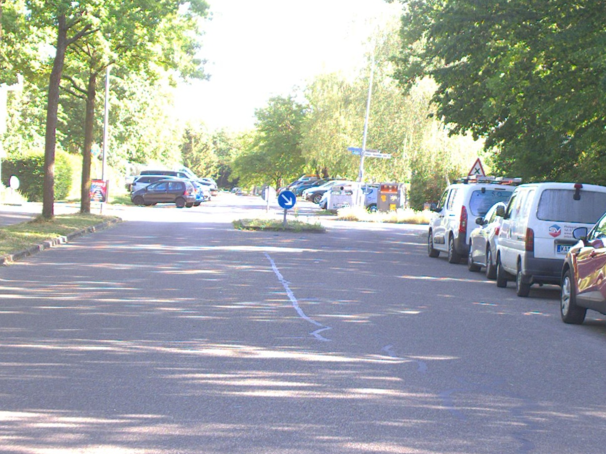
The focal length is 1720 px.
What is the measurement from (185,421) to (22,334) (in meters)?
6.02

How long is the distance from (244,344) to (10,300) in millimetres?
5677

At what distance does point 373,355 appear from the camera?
50.5 feet

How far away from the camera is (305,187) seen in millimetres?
54120

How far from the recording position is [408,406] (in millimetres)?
11981

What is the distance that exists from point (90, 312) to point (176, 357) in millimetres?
4853

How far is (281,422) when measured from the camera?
11045mm

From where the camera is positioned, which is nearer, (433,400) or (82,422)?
(82,422)

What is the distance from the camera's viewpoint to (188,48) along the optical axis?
2319 inches

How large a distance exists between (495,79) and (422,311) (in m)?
26.3

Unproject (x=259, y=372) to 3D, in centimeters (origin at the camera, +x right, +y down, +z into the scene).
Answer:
(-35, 116, 1381)

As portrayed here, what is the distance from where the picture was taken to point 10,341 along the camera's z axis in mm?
16105

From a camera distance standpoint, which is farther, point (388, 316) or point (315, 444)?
point (388, 316)

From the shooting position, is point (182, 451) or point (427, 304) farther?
point (427, 304)

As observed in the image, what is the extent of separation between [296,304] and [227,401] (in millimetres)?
9320

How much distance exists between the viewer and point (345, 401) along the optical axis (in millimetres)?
12083

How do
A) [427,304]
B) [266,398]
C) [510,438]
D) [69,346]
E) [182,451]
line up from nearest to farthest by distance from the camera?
1. [182,451]
2. [510,438]
3. [266,398]
4. [69,346]
5. [427,304]

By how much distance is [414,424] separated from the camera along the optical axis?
11138mm

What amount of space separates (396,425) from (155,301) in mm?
10886

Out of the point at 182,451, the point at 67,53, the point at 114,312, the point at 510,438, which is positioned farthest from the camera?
the point at 67,53

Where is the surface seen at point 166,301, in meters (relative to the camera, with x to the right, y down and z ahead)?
(-1.71, 0.93, 21.57)

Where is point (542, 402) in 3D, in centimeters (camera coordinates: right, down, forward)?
(176, 129, 1261)

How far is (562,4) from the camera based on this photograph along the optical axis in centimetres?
3541
